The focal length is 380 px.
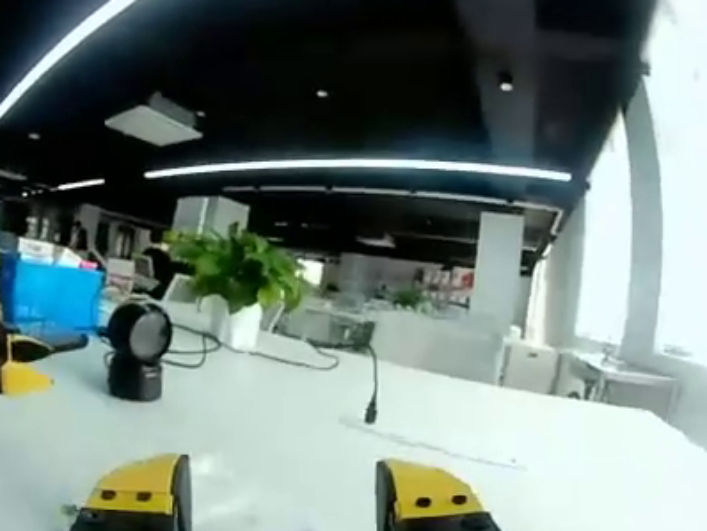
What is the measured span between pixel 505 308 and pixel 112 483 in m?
5.30

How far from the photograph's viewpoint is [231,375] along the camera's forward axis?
26.03 inches

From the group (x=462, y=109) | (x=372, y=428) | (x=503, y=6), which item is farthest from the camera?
(x=462, y=109)

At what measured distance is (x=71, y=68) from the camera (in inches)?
100.79

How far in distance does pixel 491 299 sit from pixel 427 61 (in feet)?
11.18

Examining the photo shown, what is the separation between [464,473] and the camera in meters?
0.40

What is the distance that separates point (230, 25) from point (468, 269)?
4.41 meters

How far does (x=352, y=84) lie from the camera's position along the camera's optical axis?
293.1 cm

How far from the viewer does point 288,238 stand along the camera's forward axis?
547.9 cm

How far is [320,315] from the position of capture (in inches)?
172.96

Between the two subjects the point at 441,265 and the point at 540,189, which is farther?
the point at 441,265

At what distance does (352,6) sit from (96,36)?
215.0 cm

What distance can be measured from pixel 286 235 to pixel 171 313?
14.034 feet

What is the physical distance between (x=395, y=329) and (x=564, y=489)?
892mm

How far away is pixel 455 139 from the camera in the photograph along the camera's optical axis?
3.53 meters

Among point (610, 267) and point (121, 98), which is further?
point (121, 98)

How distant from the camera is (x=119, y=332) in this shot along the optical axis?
40.7 cm

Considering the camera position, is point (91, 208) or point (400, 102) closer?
point (400, 102)

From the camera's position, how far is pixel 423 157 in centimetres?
394.7

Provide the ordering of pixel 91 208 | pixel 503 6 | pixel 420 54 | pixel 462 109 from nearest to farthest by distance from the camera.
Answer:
pixel 503 6
pixel 420 54
pixel 462 109
pixel 91 208

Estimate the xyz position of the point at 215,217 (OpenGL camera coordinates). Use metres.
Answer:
(-1.921, 0.691, -5.027)

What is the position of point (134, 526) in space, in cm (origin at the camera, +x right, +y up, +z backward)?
(-4.5, -5.7, -5.6)

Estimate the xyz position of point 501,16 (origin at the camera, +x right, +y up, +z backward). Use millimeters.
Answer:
(1004, 1567, -1881)
